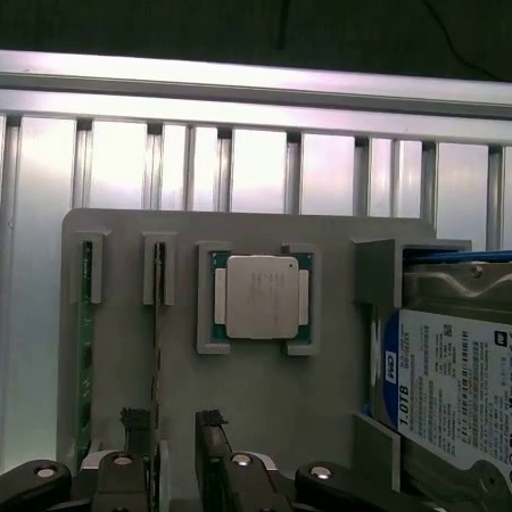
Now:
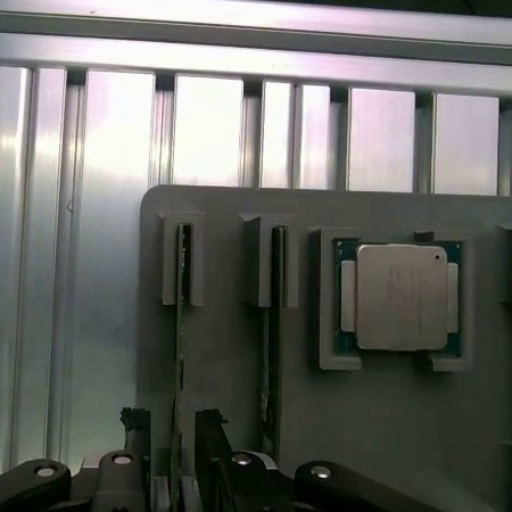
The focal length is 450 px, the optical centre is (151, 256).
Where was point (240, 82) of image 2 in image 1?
[144, 125]
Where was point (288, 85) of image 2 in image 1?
[184, 127]
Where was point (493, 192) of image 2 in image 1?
[348, 211]
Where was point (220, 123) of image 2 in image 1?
[128, 158]
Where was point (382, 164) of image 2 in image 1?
[259, 190]
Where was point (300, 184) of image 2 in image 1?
[193, 205]
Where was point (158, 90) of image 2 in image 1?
[81, 130]
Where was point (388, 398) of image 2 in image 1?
[258, 377]
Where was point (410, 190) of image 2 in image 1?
[280, 210]
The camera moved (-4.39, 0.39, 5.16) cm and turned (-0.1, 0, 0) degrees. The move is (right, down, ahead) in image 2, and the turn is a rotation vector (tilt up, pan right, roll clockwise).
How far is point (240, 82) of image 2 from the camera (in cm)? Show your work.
Match in image 1: (144, 125)
Lens distortion: small
Without the rotation = (144, 125) rotated by (0.1, 0, 0) degrees = (144, 124)
Parallax in x = 144 - 240 = -96 px
Pixels from centre = 144 - 151 = -7 px
Depth = (focal length × move right - pixels from centre × move ahead) / parallax = (450 × (-4.39) - (-7) × 5.16) / (-96) = (-1975.5 - (-36.12)) / (-96) = -1939.38 / (-96) = 20.2 cm
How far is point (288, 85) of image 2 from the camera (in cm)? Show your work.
Match in image 1: (184, 127)
Lens distortion: small
Without the rotation = (184, 127) rotated by (0.1, 0, 0) degrees = (184, 126)
Parallax in x = 184 - 288 = -104 px
Pixels from centre = 184 - 151 = 33 px
Depth = (focal length × move right - pixels from centre × move ahead) / parallax = (450 × (-4.39) - 33 × 5.16) / (-104) = (-1975.5 - 170.28) / (-104) = -2145.78 / (-104) = 20.6 cm
